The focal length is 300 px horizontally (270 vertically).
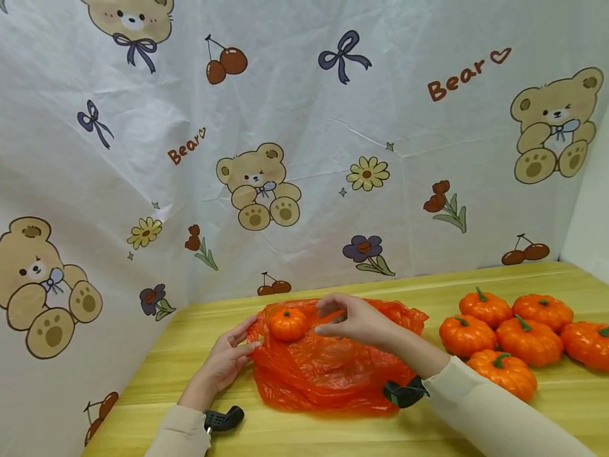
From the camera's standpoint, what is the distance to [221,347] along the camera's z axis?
0.56m

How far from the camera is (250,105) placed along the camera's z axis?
2.023 ft

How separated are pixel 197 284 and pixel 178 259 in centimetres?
10.3

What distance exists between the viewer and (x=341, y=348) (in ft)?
1.94

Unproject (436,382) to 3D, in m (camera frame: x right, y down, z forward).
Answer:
(0.162, 0.212, 0.380)

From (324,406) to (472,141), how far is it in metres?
0.61

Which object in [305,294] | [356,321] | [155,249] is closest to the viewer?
[356,321]

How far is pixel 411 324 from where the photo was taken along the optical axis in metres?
0.55

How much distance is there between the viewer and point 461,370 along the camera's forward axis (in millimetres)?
377

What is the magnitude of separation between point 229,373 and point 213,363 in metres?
0.05

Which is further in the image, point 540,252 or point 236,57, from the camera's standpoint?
point 540,252

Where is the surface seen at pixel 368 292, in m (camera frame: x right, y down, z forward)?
(0.152, 0.171, 0.725)

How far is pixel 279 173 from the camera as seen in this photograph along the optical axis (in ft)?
2.26

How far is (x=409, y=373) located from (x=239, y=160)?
55.7 centimetres

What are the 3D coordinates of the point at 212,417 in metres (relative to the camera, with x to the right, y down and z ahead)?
(-0.147, 0.334, 0.466)

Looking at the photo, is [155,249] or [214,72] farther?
[155,249]

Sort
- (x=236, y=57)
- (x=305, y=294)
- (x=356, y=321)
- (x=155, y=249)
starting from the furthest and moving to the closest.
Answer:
1. (x=305, y=294)
2. (x=155, y=249)
3. (x=236, y=57)
4. (x=356, y=321)

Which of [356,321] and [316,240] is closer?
[356,321]

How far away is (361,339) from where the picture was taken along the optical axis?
0.44m

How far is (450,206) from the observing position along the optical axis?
69.2 cm

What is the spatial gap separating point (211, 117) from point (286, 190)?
0.24 m

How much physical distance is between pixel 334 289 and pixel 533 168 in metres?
0.52

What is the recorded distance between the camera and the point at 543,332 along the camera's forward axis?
49.4cm
